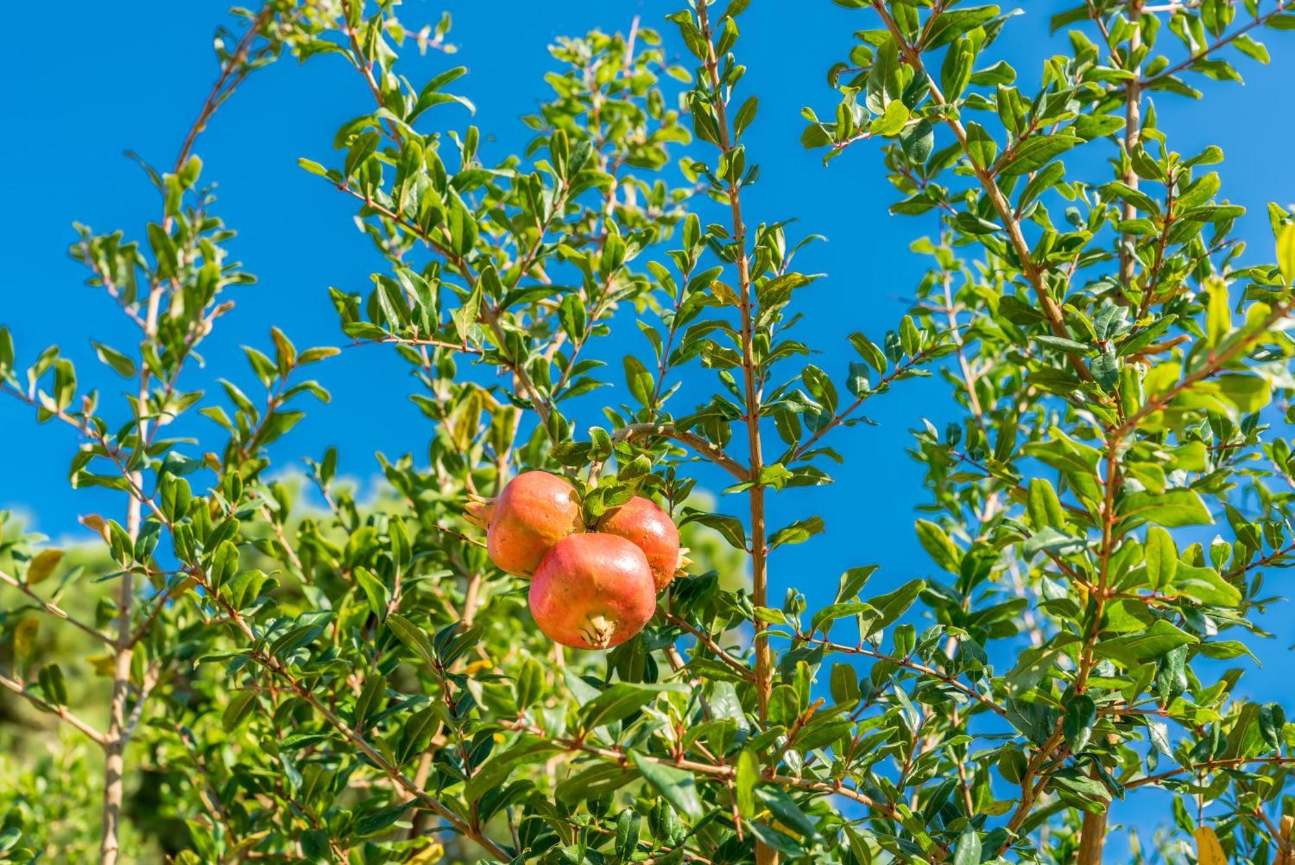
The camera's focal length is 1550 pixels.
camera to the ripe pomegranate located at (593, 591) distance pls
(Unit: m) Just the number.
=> 0.979
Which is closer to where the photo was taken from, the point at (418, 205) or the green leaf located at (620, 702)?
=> green leaf located at (620, 702)
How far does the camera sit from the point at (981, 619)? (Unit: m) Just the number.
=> 1.272
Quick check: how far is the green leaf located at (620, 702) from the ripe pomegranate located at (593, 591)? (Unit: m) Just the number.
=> 0.104
